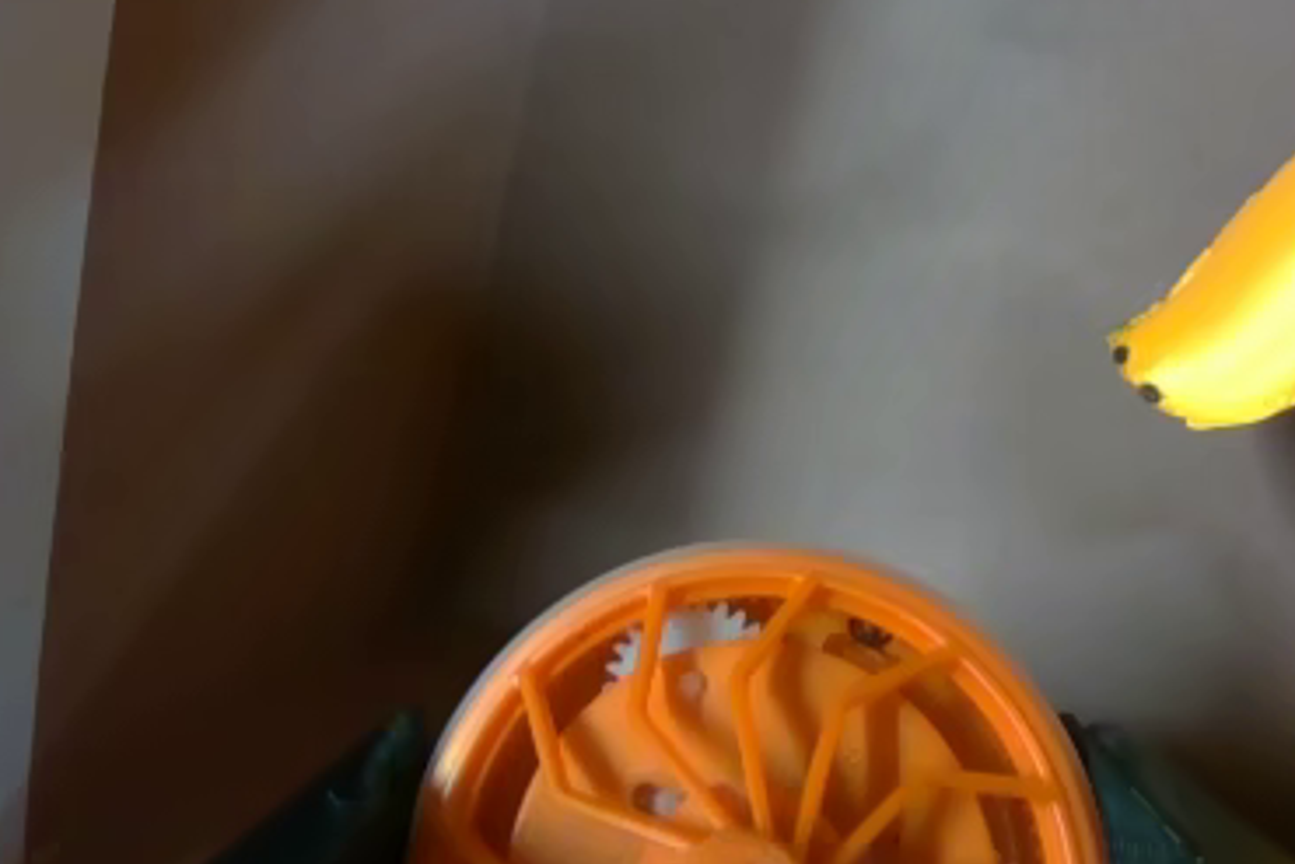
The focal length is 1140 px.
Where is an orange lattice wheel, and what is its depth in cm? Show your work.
Pixel: (761, 792)
Opposite edges: (435, 764), (1079, 764)
Size in the image = 1079 − 435 = 644 px
Physical size ≈ 4.7 cm
Distance = focal length × physical size ÷ size in the image = 1140 × 4.7 ÷ 644 = 8.3 cm
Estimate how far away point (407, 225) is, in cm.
14.6
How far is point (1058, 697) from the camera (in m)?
0.16
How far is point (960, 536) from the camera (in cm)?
16.3
